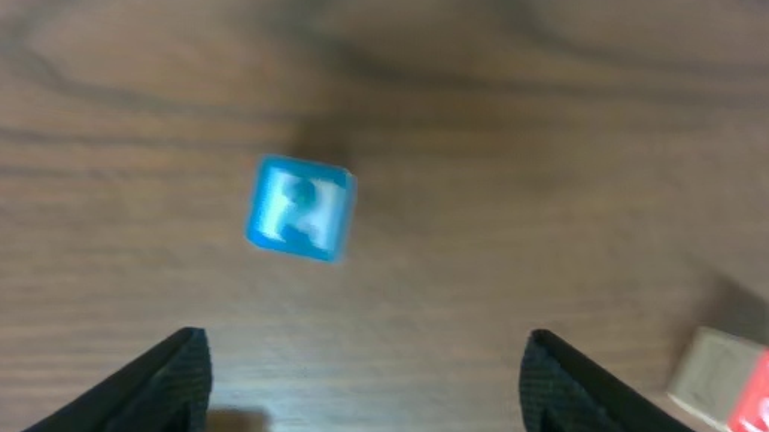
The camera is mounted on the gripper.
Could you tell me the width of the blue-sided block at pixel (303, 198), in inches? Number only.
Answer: 1.2
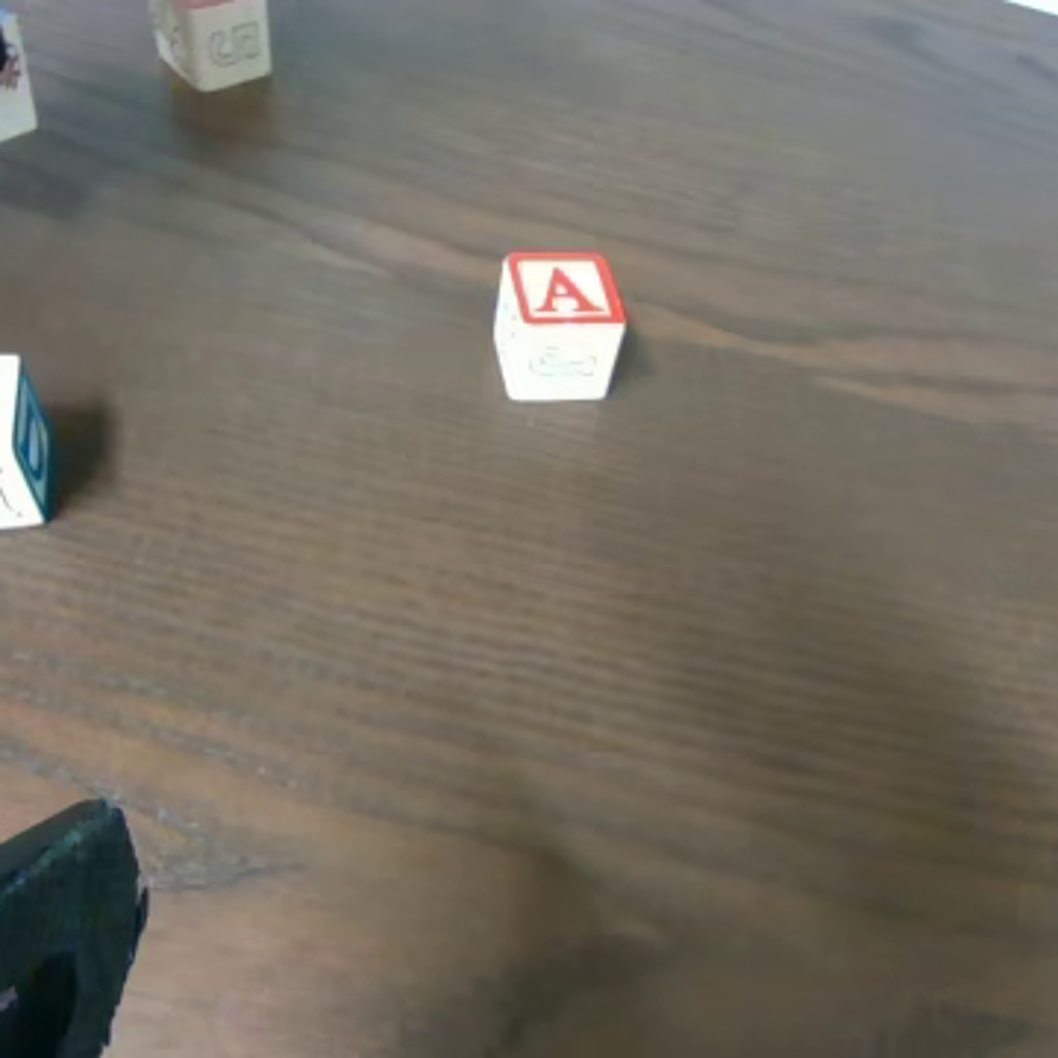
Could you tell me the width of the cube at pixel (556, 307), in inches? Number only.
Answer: 1.4
